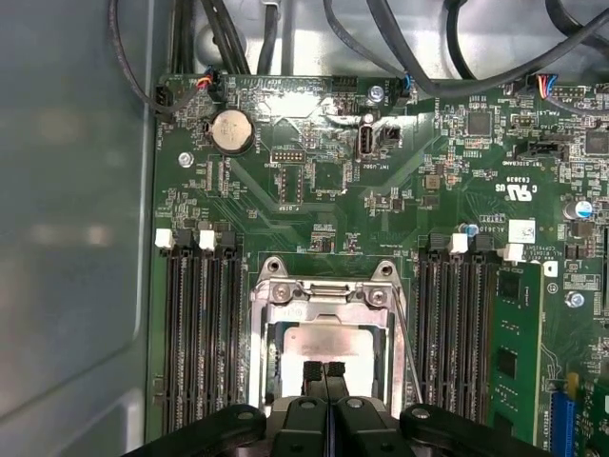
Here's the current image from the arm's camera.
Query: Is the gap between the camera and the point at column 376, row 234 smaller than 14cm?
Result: no
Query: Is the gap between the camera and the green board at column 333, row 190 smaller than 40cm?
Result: yes
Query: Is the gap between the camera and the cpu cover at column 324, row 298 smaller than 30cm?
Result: yes
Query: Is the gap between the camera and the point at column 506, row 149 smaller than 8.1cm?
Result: no
